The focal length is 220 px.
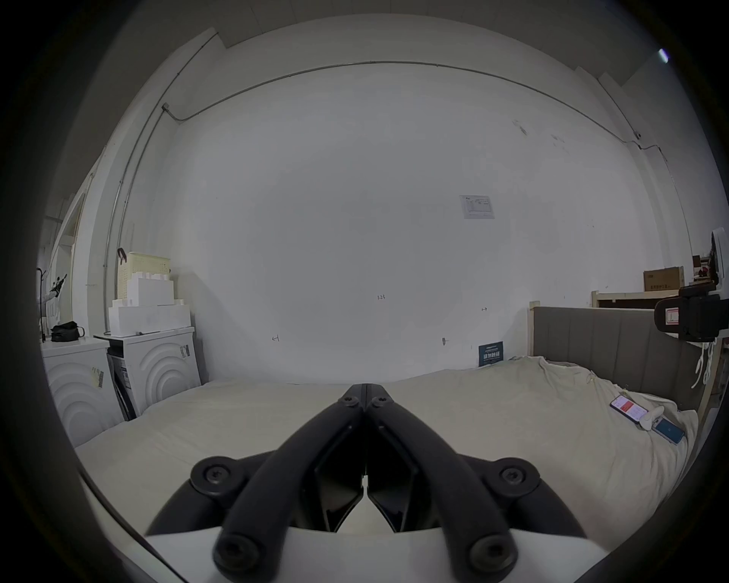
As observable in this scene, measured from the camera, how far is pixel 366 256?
119.2 centimetres

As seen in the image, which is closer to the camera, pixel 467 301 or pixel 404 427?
pixel 404 427

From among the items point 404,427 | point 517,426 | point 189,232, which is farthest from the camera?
point 189,232

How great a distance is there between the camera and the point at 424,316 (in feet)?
3.824

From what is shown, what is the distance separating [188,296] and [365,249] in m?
1.334

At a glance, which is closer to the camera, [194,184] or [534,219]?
[534,219]

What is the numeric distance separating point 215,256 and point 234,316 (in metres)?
0.449

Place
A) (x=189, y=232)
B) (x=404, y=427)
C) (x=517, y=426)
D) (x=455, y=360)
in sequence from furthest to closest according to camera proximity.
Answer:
(x=189, y=232) → (x=455, y=360) → (x=517, y=426) → (x=404, y=427)

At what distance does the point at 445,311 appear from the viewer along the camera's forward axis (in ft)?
3.811

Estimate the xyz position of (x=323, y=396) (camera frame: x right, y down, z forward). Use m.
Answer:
(-0.198, 0.498, 0.939)

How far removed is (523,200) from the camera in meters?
1.156

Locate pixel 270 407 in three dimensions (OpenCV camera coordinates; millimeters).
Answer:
(-412, 501, 789)

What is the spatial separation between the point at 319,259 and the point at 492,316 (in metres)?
1.080

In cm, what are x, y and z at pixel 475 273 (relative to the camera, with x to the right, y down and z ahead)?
(64.9, -10.9, 116.2)

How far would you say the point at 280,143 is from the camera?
1254 millimetres

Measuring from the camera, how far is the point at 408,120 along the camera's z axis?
3.988ft

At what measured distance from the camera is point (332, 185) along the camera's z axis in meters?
1.219

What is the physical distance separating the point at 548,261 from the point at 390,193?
46.76 inches

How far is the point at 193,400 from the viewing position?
2.409 feet

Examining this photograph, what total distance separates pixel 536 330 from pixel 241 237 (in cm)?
193.2

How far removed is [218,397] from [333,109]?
2.029 metres

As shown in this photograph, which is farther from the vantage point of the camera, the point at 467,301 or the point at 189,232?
the point at 189,232

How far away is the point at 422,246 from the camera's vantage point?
118.1cm
